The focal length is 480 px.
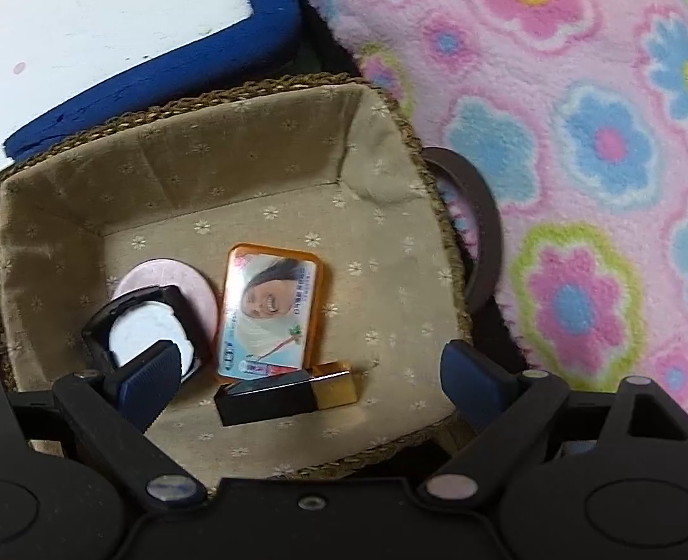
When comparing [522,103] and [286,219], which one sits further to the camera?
[286,219]

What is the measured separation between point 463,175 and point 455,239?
0.042m

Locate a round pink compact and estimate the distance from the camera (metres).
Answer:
(189, 281), 0.283 metres

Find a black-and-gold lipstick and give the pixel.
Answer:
(287, 395)

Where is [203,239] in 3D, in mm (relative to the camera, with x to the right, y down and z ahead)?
(-91, -26, 297)

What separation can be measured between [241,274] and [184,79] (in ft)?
0.398

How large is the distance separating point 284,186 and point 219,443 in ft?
0.534

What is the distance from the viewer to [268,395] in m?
0.253

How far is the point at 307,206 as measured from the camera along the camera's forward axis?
303 millimetres

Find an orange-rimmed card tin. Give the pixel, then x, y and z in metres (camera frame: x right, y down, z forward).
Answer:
[269, 309], at (-0.043, 0.017, 0.274)

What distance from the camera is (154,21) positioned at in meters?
0.260

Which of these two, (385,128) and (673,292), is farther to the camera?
(385,128)

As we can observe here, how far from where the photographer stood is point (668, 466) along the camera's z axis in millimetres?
60

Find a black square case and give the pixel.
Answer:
[144,331]

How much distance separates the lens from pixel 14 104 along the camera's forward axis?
0.814 feet

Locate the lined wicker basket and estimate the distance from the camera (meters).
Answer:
(67, 216), 0.254 meters

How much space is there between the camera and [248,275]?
27.5 centimetres

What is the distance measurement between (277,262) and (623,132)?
199mm

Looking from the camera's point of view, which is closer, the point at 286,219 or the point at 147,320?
the point at 147,320

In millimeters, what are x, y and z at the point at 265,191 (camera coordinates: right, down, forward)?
(-51, -57, 298)

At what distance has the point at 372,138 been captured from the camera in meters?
0.240

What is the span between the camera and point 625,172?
0.178 meters
